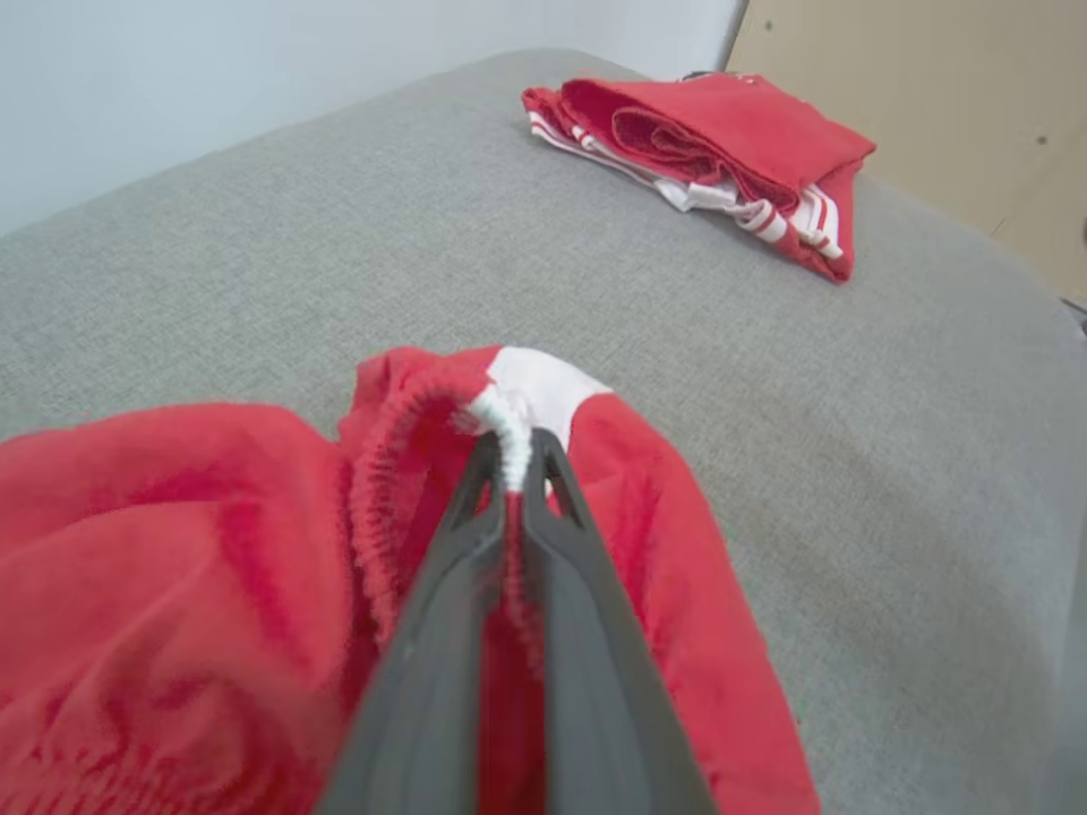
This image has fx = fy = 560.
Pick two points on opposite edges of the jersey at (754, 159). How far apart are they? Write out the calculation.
Physical size ≈ 17.0 cm
Opposite edges: (579, 78), (854, 205)
Size in pixels = √((854 - 579)² + (205 - 78)²) = 303 px
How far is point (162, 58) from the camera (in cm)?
35.5
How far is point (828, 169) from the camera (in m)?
0.308
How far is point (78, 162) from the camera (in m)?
0.352
